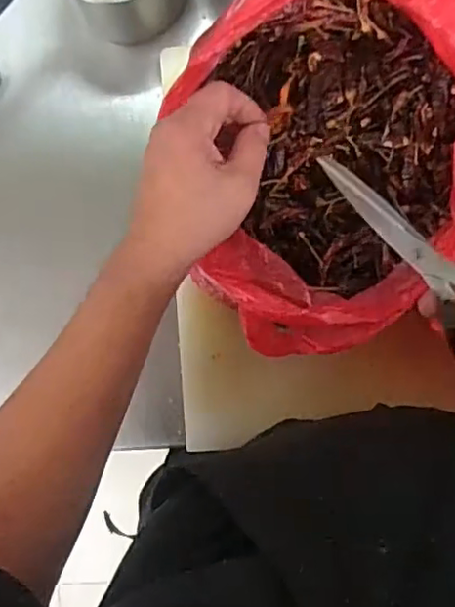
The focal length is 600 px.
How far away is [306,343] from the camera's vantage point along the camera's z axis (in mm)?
428

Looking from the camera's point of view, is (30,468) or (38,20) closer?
(30,468)

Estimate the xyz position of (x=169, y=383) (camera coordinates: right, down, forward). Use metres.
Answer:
(-0.051, 0.071, 0.528)

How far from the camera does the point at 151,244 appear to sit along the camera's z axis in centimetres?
38.0

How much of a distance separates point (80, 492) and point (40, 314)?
0.23m

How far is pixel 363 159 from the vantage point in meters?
0.46

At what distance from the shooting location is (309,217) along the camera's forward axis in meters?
0.46

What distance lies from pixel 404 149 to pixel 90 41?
1.070 ft

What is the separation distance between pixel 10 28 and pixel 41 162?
0.13 meters

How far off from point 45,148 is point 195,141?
0.23 m

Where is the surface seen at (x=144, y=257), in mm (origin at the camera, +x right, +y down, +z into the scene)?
(-53, -29, 379)

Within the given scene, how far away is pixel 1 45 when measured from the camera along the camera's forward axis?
558 mm

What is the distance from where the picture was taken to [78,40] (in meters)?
0.58

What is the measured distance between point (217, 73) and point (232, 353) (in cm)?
22.3

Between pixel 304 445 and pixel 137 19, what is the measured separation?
0.38m

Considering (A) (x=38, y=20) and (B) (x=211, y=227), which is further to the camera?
(A) (x=38, y=20)

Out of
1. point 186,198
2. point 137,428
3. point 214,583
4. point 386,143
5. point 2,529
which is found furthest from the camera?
point 137,428

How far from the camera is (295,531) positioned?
1.072ft

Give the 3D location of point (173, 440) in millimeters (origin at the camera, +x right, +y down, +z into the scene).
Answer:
(-48, 120, 526)

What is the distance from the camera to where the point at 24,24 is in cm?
54.6

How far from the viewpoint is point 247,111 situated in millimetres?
412

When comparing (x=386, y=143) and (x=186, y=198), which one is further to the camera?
(x=386, y=143)

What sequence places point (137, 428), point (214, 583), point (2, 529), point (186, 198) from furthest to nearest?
1. point (137, 428)
2. point (186, 198)
3. point (2, 529)
4. point (214, 583)
